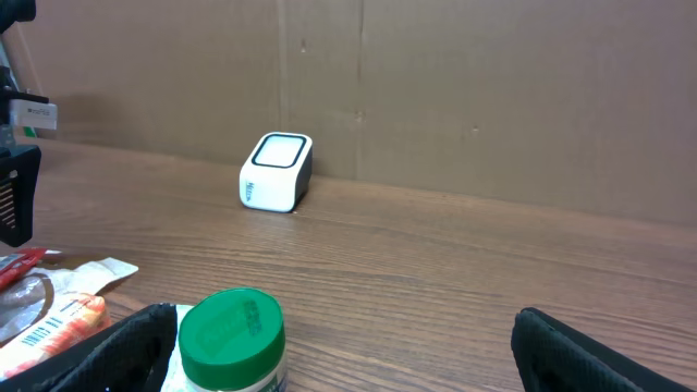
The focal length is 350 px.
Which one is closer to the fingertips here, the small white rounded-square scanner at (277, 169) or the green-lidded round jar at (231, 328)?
green-lidded round jar
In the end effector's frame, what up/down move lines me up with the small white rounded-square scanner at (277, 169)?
down: 0.112 m
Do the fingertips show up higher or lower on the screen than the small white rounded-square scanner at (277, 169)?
lower
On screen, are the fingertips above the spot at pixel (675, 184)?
no
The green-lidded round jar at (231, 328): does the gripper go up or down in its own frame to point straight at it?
down
